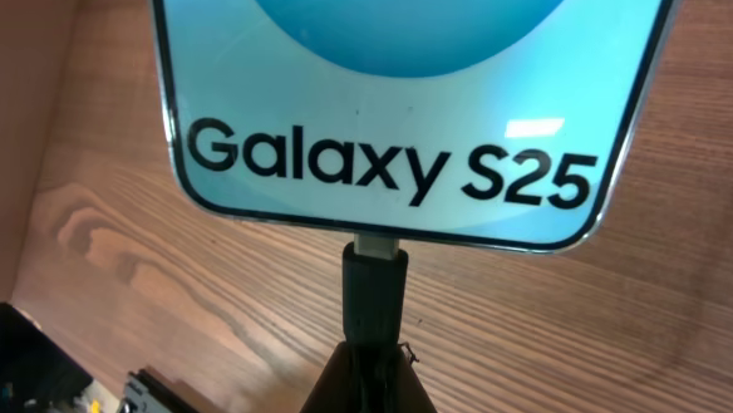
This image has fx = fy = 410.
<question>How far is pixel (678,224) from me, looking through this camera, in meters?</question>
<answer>0.252 m</answer>
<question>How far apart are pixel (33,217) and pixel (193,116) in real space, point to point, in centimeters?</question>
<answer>82.7 cm</answer>
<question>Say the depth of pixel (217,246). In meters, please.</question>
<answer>0.454 m</answer>
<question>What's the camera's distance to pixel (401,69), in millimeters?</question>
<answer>57 mm</answer>
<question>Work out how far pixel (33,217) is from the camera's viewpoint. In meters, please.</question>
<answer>0.688 m</answer>
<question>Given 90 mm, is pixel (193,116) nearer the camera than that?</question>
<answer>yes</answer>
